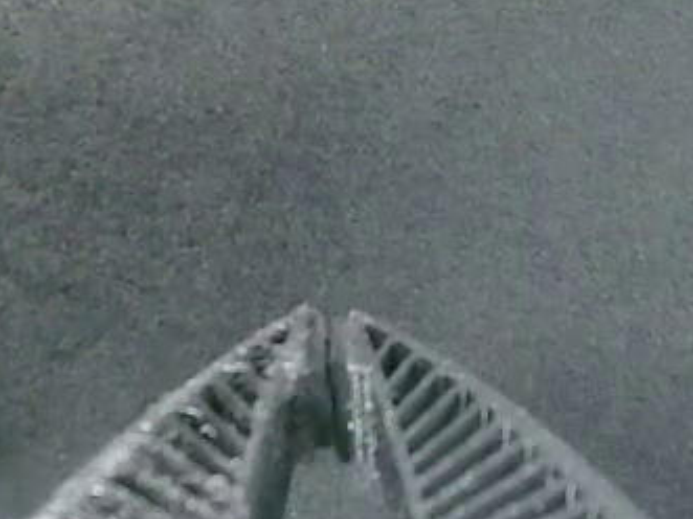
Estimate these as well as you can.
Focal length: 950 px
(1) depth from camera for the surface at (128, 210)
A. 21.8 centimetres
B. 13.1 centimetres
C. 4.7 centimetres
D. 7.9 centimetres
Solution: A
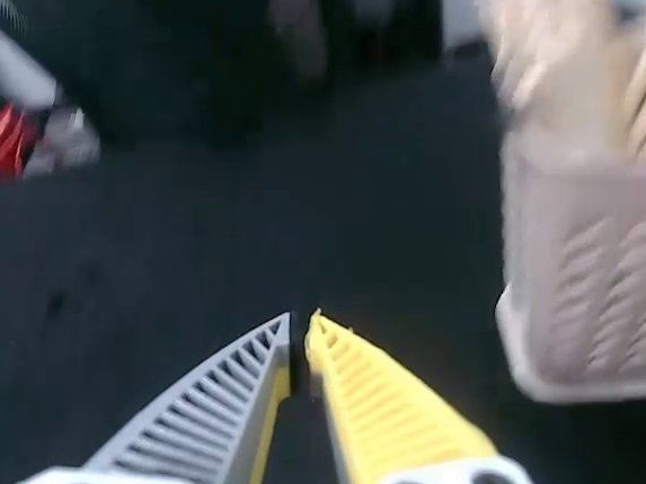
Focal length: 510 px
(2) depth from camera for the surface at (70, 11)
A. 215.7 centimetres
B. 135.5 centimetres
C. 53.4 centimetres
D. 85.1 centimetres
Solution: C
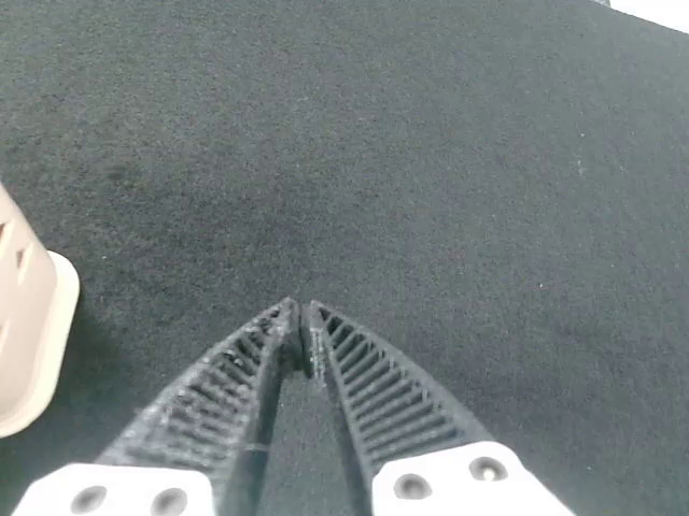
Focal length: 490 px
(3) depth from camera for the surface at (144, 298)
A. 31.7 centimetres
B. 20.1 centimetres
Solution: B
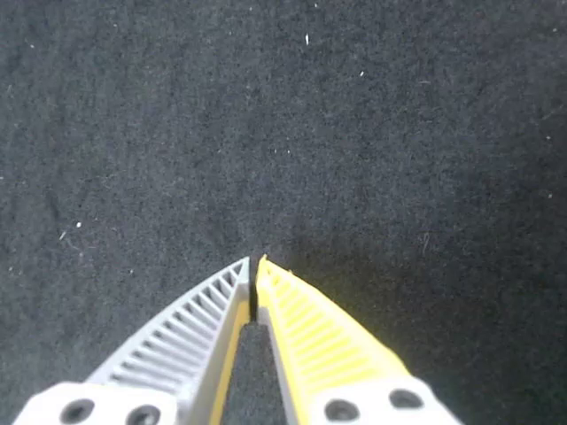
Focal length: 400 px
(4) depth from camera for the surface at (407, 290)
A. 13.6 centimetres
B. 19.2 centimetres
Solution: A
